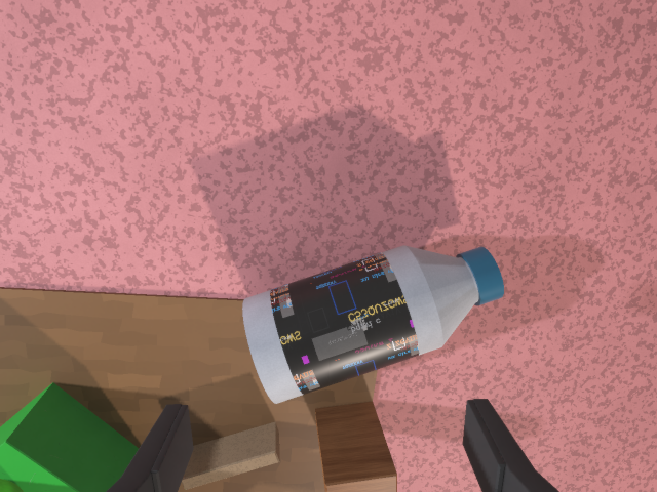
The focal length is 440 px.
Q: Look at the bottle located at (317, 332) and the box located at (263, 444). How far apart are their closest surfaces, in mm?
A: about 42 mm
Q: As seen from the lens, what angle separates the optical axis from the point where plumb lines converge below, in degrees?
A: about 18 degrees
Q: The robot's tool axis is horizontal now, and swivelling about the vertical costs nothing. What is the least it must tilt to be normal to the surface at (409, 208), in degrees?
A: about 90 degrees
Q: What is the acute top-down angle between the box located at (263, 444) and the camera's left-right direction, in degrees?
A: about 14 degrees
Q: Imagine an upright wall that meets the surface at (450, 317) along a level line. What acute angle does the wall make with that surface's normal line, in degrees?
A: about 33 degrees
